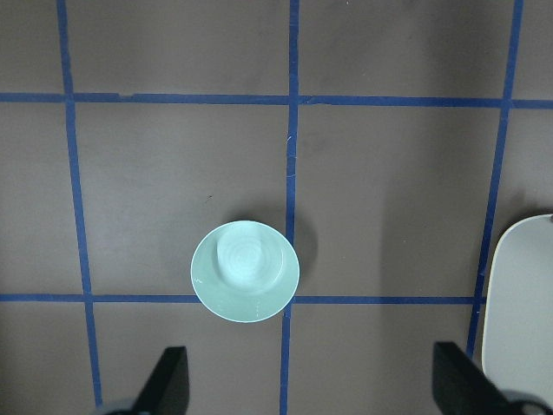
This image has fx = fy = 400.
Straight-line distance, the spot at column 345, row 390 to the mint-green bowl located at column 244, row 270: 0.214 meters.
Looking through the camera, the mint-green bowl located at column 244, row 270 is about 0.485 meters away.
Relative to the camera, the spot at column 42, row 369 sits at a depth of 0.518 meters.
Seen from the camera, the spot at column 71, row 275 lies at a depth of 0.486 meters.
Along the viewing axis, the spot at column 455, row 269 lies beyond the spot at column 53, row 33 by 0.068 meters.
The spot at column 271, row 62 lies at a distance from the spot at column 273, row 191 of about 0.141 meters.
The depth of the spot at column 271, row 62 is 0.430 meters.
